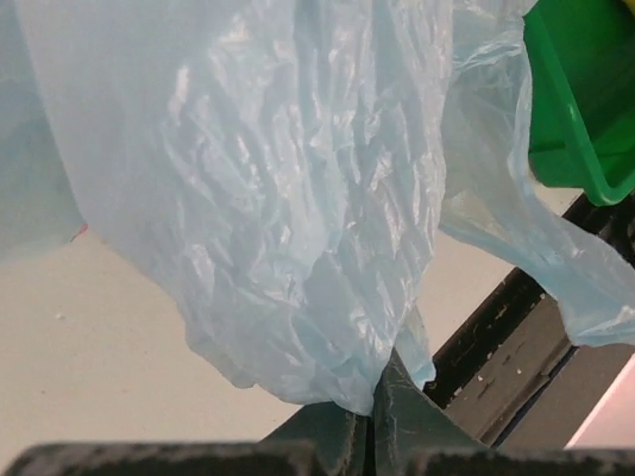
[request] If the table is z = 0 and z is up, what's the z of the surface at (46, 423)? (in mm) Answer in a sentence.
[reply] It's 0 millimeters up.
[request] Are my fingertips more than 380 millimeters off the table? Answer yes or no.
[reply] No
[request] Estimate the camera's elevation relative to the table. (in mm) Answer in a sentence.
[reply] It's 284 millimeters up.
